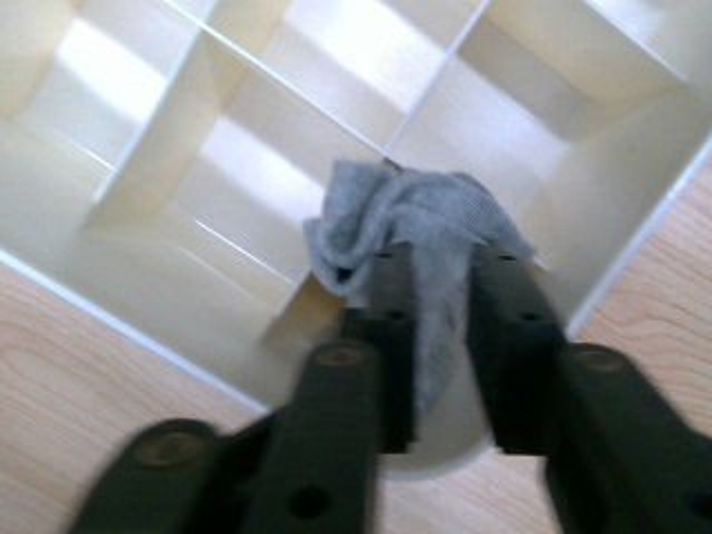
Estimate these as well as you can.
| point (279, 325) depth estimate | 16.4 centimeters |
| point (461, 152) depth estimate | 17.7 centimeters |
| point (383, 145) depth estimate | 17.8 centimeters |
| point (548, 272) depth estimate | 13.5 centimeters |
| point (379, 214) depth estimate | 9.7 centimeters |
| point (12, 370) depth estimate | 20.1 centimeters |
| range to point (154, 214) | 17.9 centimeters |
